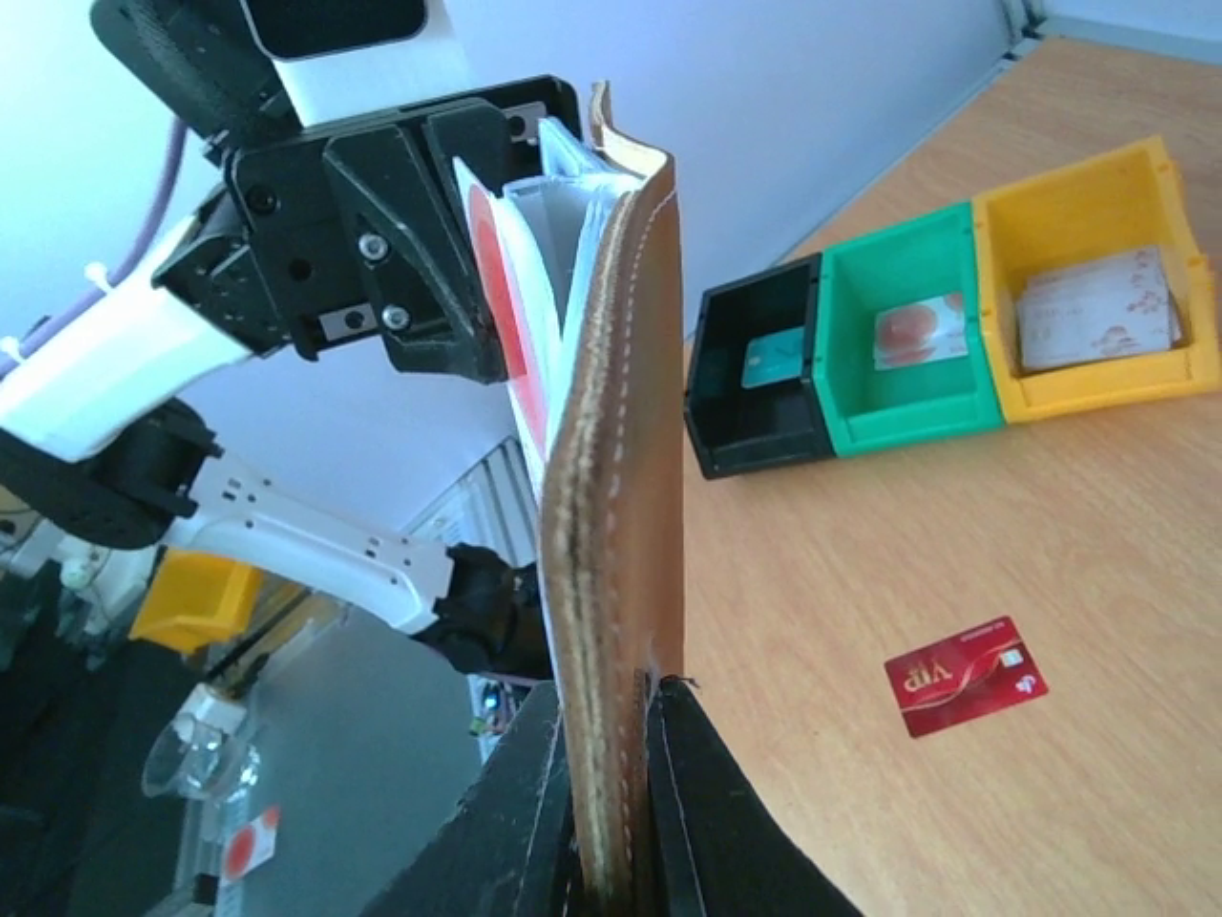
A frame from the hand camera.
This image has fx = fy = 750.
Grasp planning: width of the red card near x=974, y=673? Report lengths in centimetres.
5

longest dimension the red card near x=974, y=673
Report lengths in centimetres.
9

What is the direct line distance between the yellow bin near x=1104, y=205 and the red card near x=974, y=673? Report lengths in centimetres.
35

